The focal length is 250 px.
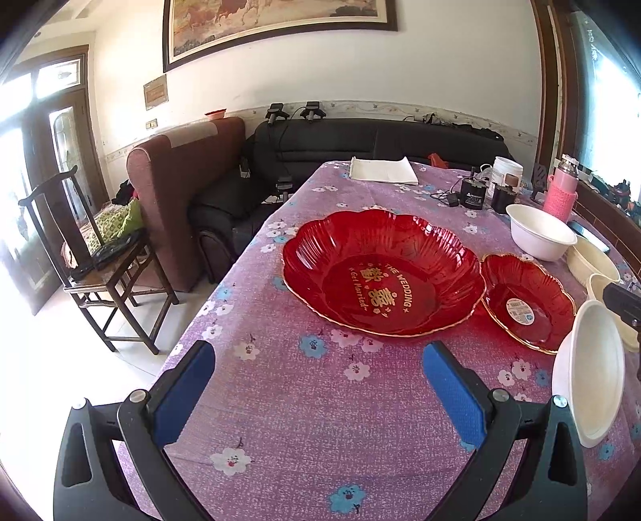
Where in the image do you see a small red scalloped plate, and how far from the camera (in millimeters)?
[529, 302], 226 millimeters

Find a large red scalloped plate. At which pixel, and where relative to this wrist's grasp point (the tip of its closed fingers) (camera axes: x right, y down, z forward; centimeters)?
[381, 276], offset (7.2, -2.7, 14.8)

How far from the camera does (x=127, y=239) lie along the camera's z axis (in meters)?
0.96

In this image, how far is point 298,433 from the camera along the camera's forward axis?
0.14m

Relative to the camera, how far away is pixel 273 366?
18.6cm

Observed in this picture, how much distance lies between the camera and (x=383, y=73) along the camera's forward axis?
1.25 metres

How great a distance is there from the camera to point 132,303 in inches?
51.70

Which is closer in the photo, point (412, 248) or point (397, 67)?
point (412, 248)

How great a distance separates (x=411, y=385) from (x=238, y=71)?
2104 millimetres

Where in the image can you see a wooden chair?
(69, 226)

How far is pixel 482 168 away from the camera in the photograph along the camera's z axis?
1.25 meters

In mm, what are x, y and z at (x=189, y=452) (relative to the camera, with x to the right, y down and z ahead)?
(-90, 126, 117)

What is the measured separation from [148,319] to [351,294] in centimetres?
147.1

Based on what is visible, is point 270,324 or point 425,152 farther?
point 425,152

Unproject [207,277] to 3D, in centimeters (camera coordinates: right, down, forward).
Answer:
(-73.1, 5.1, 149.5)

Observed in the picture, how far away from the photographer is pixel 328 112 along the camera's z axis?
1.49 metres

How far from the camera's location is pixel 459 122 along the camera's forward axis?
133.7 cm

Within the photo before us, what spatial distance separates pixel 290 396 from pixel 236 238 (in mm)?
1148

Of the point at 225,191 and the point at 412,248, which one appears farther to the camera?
the point at 225,191

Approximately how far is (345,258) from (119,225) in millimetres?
1515
